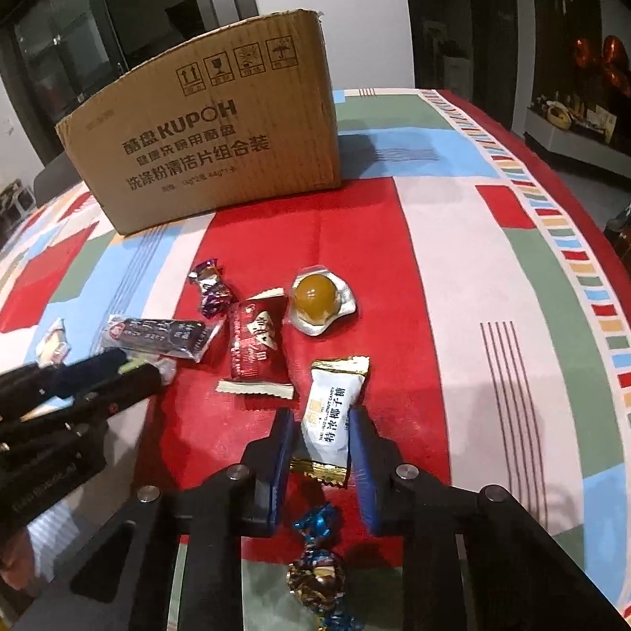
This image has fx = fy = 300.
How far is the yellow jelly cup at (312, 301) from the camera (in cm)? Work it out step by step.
Physical size ≈ 3.7 cm
Edges: (287, 318), (345, 281)
Apparent size = √((345 − 287)² + (318 − 281)²) = 69 px
Distance from the camera = focal length × physical size / apparent size = 300 × 3.7 / 69 = 16.1 cm
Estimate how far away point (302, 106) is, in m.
0.16
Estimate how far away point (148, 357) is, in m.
0.16
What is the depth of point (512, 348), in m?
0.13
